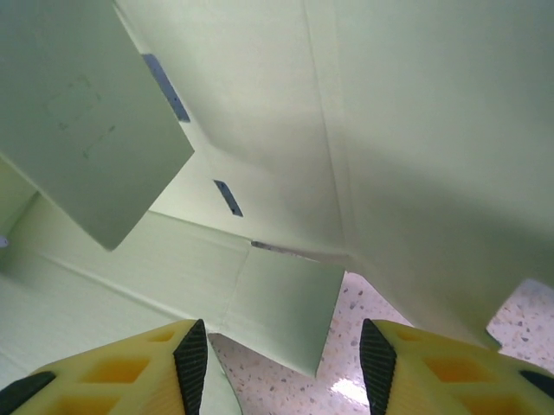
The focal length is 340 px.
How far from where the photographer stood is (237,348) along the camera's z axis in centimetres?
17.5

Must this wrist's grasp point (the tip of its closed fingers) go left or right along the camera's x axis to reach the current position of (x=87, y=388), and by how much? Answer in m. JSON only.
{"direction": "left", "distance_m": 0.034}

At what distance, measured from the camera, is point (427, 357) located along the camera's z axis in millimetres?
69

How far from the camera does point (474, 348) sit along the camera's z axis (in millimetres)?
70

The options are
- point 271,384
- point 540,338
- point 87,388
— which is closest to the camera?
point 87,388

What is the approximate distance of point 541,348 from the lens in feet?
0.40

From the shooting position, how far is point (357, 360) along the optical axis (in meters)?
0.15

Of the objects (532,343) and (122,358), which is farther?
(532,343)

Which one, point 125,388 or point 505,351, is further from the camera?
point 505,351

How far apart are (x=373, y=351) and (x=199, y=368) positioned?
0.04m

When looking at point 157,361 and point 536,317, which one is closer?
point 157,361

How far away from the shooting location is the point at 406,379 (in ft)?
0.20

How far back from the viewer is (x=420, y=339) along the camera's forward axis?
7.5cm

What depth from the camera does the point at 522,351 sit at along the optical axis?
0.12 meters

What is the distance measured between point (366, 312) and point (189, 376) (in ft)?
0.30

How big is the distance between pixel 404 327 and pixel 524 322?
0.07 m

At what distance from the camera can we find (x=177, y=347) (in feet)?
0.24

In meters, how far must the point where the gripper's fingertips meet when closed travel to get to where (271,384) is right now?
0.09

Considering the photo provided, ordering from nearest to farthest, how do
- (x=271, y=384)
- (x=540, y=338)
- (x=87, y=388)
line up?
(x=87, y=388) < (x=540, y=338) < (x=271, y=384)

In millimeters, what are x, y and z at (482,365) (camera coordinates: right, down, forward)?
(39, 30, 64)

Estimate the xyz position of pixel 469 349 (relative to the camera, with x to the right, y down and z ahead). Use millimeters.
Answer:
(40, 29, 70)

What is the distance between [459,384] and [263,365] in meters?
0.13

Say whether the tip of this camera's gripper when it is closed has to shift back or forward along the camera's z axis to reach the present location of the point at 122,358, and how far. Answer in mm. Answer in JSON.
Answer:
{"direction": "back", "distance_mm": 23}

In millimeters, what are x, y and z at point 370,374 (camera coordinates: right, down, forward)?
(23, 41, 85)

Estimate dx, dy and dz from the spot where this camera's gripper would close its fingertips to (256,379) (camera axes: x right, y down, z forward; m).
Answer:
(-0.012, 0.051, 0.077)

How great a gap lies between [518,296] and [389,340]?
0.270 ft
